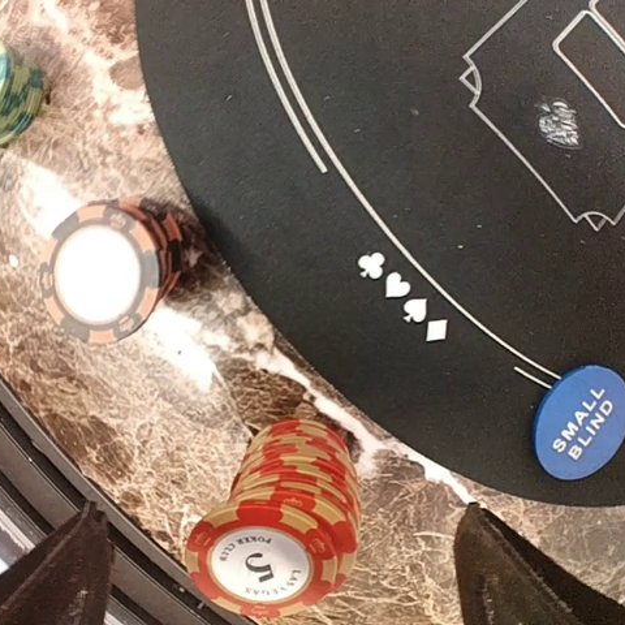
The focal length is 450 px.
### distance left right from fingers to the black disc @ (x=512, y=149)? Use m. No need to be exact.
0.08 m right, roughly.

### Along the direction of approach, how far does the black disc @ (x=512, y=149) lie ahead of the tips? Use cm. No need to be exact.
Roughly 9 cm ahead of the tips.

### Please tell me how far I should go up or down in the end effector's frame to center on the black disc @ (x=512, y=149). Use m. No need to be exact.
The gripper should go 0.08 m up.

